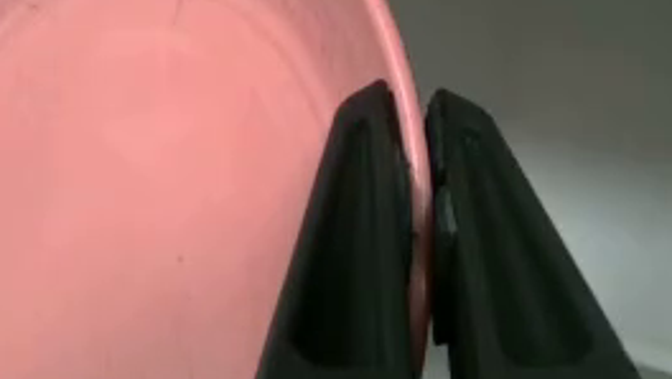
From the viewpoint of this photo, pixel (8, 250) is seven inches away.
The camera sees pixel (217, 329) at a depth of six inches.
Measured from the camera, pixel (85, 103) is seven inches away.
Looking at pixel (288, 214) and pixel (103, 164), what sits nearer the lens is pixel (288, 214).
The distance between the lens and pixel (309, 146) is six inches.
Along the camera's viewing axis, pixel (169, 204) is six inches out.
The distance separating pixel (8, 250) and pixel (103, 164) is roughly one inch.
